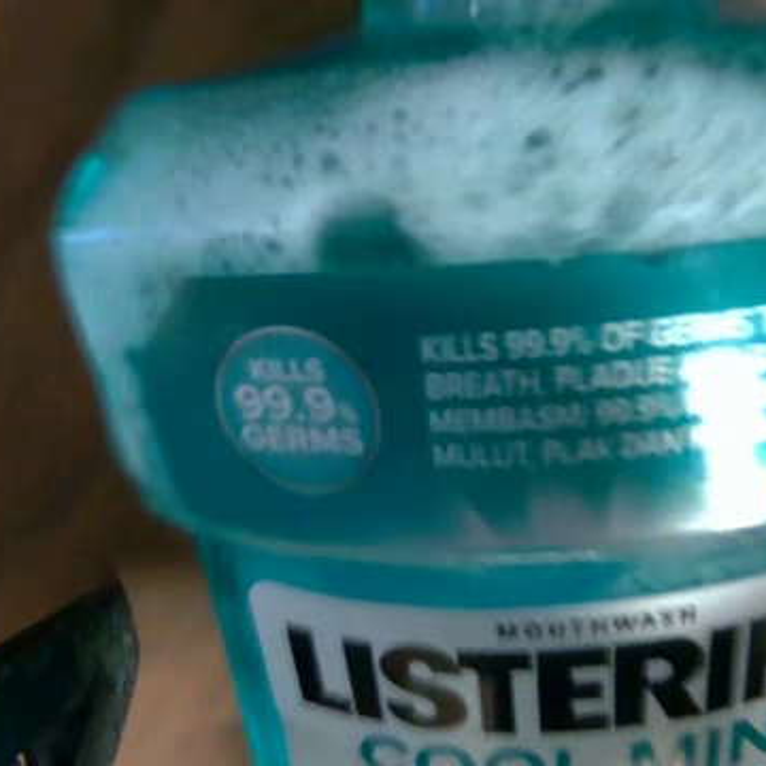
Is the blue Listerine mouthwash bottle higher or lower than the gripper's aim point in the wrist camera, and by what distance? A rough figure will do. Don't use digits.
Answer:
up by two inches
